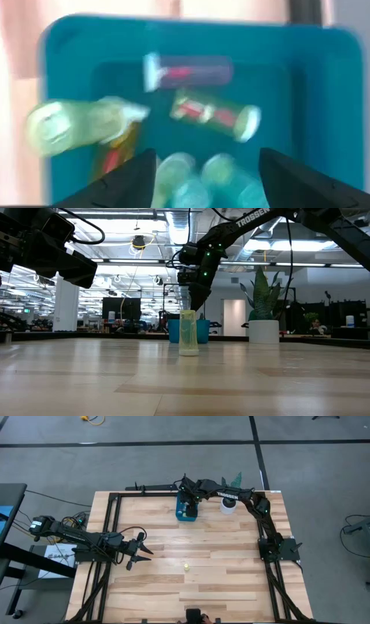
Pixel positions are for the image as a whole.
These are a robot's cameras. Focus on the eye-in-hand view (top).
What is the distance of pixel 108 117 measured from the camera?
0.484ft

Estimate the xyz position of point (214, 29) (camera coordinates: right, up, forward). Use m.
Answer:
(0.016, 0.042, 0.139)

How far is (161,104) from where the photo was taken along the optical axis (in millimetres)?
193

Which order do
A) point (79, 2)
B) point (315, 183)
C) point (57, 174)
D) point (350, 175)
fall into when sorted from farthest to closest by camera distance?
point (79, 2) > point (350, 175) > point (57, 174) > point (315, 183)

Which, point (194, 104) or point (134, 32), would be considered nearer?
point (134, 32)

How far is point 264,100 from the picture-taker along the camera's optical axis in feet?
0.688

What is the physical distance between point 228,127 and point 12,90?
16.4cm

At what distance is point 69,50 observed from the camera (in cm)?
13.8

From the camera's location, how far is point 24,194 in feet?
0.568

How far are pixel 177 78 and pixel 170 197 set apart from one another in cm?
8.3

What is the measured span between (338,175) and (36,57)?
0.231m

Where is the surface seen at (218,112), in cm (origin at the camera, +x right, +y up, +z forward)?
(2.7, -0.7, 20.2)

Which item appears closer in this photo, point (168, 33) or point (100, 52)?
point (168, 33)

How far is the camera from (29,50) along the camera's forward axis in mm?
177

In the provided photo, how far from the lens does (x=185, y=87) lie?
0.627ft

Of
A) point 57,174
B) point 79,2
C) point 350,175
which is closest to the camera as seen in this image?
point 57,174

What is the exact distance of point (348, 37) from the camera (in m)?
0.152

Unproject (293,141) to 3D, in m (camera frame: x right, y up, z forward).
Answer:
(0.094, -0.032, 0.211)

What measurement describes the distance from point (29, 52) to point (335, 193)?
0.198 m

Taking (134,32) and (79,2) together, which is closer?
(134,32)

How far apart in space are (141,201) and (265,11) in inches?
7.63

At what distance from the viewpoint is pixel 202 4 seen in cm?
20.4

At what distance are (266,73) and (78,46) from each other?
14.8 cm
